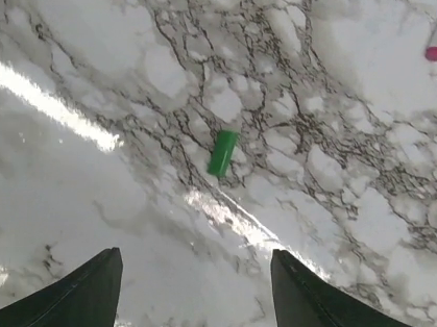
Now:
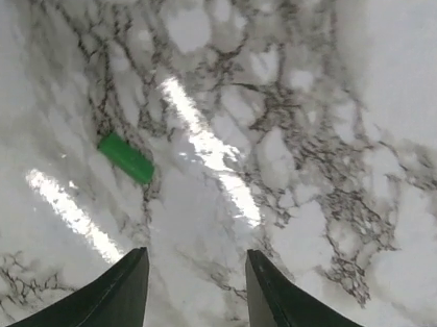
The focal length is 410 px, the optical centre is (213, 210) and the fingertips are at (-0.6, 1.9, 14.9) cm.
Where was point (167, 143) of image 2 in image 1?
[243, 188]
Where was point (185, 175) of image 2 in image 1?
[265, 207]
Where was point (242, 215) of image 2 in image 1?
[320, 221]
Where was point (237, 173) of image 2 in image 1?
[301, 190]
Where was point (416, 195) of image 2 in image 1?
out of view
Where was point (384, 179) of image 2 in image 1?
[414, 148]
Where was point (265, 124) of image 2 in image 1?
[305, 146]
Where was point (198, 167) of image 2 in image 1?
[272, 196]
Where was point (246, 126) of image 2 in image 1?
[292, 153]
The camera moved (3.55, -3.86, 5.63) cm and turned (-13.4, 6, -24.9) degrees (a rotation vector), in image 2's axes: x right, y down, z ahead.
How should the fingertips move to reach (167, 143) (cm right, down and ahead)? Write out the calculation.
In image 1: (243, 188)
Lens distortion: small
With the camera's turn undone = (243, 188) rotated by (13.4, -6, 24.9) degrees = (229, 98)
Parallax in x = 229 − 167 = 62 px
Pixels from centre = 229 − 213 = 16 px
Depth = (focal length × move right − pixels from centre × move ahead) / parallax = (410 × 3.55 − 16 × 5.63) / 62 = (1455.5 − 90.08) / 62 = 1365.42 / 62 = 22.0 cm
Right of the camera = (x − centre x) × depth / focal length = (167 − 213) × 22.0 / 410 = -2.5 cm
Down from the camera = (y − centre y) × depth / focal length = (143 − 210) × 22.0 / 410 = -3.6 cm
From the fingertips = (right, down, depth) − fingertips = (-2.5, -3.6, 22.0) − (-0.6, 1.9, 14.9) = (-1.9, -5.5, 7.1) cm
Between the fingers? no
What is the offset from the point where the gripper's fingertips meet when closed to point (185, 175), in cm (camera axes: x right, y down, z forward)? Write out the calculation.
In image 1: (265, 207)
Lens distortion: small
With the camera's turn undone = (265, 207) rotated by (13.4, -6, 24.9) degrees = (241, 126)
Parallax in x = 241 − 185 = 56 px
Pixels from centre = 241 − 213 = 28 px
Depth = (focal length × move right − pixels from centre × move ahead) / parallax = (410 × 3.55 − 28 × 5.63) / 56 = (1455.5 − 157.64) / 56 = 1297.86 / 56 = 23.2 cm
Right of the camera = (x − centre x) × depth / focal length = (185 − 213) × 23.2 / 410 = -1.6 cm
Down from the camera = (y − centre y) × depth / focal length = (175 − 210) × 23.2 / 410 = -2.0 cm
From the fingertips = (right, down, depth) − fingertips = (-1.6, -2.0, 23.2) − (-0.6, 1.9, 14.9) = (-1.0, -3.9, 8.3) cm
Between the fingers? no
